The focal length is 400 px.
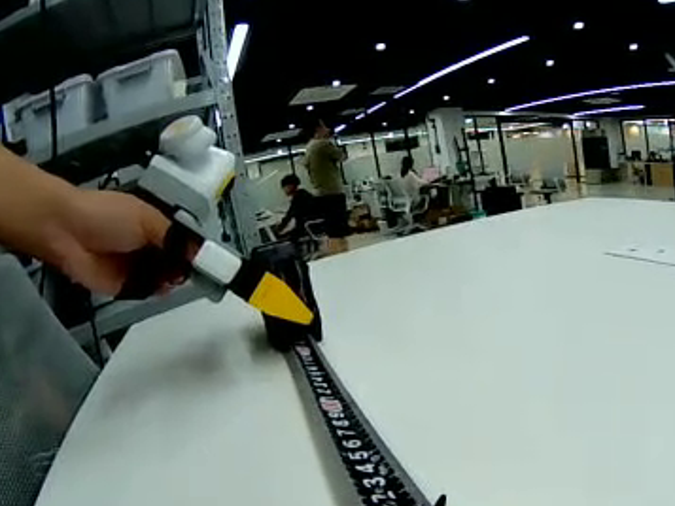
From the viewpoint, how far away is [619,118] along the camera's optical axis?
485.0 cm

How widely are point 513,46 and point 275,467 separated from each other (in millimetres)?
5620

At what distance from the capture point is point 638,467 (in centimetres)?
10.3

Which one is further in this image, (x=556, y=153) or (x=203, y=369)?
(x=556, y=153)

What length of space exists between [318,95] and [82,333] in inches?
203.06

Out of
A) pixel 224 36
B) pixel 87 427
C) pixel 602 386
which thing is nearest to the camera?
pixel 602 386

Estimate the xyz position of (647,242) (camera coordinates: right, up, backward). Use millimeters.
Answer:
(398, 33, -410)

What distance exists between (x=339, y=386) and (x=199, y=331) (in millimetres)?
299

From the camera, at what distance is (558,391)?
0.559 feet

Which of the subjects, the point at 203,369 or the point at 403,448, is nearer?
the point at 403,448

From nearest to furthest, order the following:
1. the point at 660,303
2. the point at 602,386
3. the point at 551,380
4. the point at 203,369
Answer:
the point at 602,386
the point at 551,380
the point at 660,303
the point at 203,369

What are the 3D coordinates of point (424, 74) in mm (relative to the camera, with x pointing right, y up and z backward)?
(1161, 2703, -5451)

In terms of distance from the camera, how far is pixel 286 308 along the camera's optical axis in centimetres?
30.1

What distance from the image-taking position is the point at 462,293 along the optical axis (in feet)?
1.189

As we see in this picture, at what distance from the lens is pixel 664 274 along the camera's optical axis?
0.289m

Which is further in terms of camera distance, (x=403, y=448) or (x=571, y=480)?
(x=403, y=448)

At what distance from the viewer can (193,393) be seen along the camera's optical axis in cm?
28.2

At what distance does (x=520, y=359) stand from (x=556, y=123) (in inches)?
248.90

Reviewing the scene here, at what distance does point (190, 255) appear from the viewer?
29.2cm

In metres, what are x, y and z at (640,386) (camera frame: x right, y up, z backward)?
(0.151, -0.062, -0.151)

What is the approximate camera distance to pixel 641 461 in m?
0.105

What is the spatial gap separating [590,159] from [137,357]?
613.0 centimetres

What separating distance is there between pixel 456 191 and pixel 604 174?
2283 millimetres
